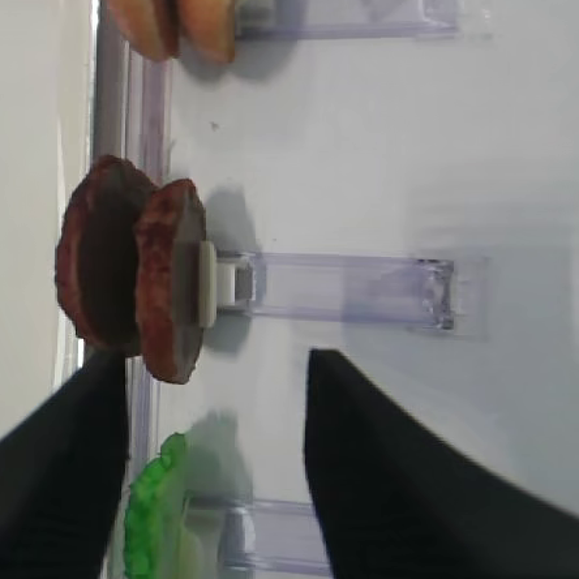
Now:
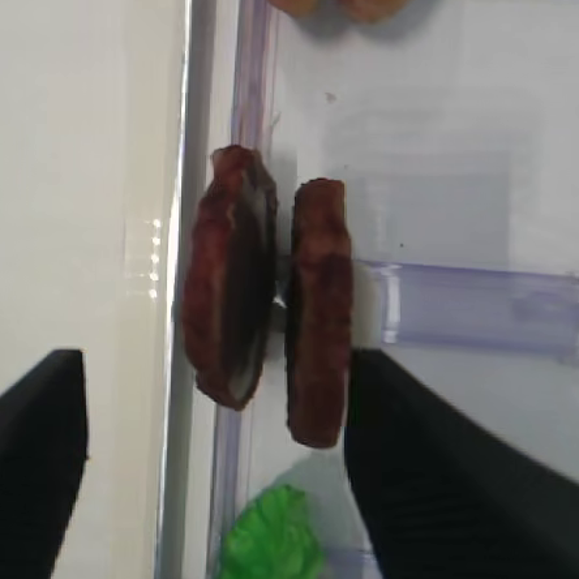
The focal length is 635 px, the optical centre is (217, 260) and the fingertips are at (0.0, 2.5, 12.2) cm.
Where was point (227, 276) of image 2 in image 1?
[81, 241]
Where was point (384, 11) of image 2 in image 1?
[217, 53]
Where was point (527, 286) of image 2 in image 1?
[374, 267]
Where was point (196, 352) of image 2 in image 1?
[64, 301]
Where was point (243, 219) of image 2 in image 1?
[112, 208]
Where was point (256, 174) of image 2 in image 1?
[125, 176]
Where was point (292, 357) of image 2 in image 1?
[133, 303]
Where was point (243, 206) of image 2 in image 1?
[114, 200]
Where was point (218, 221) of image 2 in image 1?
[80, 203]
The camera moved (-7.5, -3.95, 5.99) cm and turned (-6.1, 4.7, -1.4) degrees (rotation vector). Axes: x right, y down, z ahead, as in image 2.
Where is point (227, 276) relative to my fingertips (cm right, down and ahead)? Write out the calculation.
Match in image 1: (81, 241)
Lens distortion: small
With the camera's turn undone = (81, 241) rotated by (6.1, -4.7, 1.4) degrees = (25, 168)
Parallax in x = 25 - 227 = -202 px
Pixels from centre = 25 - 217 = -192 px
Depth = (focal length * move right - pixels from centre * move ahead) / parallax = (635 * (-7.5) - (-192) * 5.99) / (-202) = (-4762.5 - (-1150.08)) / (-202) = -3612.42 / (-202) = 17.9 cm
Right of the camera = (x - centre x) * depth / focal length = (227 - 217) * 17.9 / 635 = 0.3 cm
Down from the camera = (y - centre y) * depth / focal length = (276 - 260) * 17.9 / 635 = 0.5 cm
Offset = (right, down, depth) - fingertips = (0.3, 0.5, 17.9) - (0.0, 2.5, 12.2) = (0.3, -2.0, 5.7) cm
If I closed now, would that point be between the fingertips? no
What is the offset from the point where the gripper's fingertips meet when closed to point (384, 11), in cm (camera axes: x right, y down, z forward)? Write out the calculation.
Match in image 1: (217, 53)
Lens distortion: small
With the camera's turn undone = (217, 53) rotated by (6.1, -4.7, 1.4) degrees = (170, -26)
Parallax in x = 170 - 384 = -214 px
Pixels from centre = 170 - 217 = -47 px
Depth = (focal length * move right - pixels from centre * move ahead) / parallax = (635 * (-7.5) - (-47) * 5.99) / (-214) = (-4762.5 - (-281.53)) / (-214) = -4480.97 / (-214) = 20.9 cm
Right of the camera = (x - centre x) * depth / focal length = (384 - 217) * 20.9 / 635 = 5.5 cm
Down from the camera = (y - centre y) * depth / focal length = (11 - 260) * 20.9 / 635 = -8.2 cm
Offset = (right, down, depth) - fingertips = (5.5, -8.2, 20.9) - (0.0, 2.5, 12.2) = (5.5, -10.7, 8.7) cm
If I closed now, would that point be between the fingertips? no
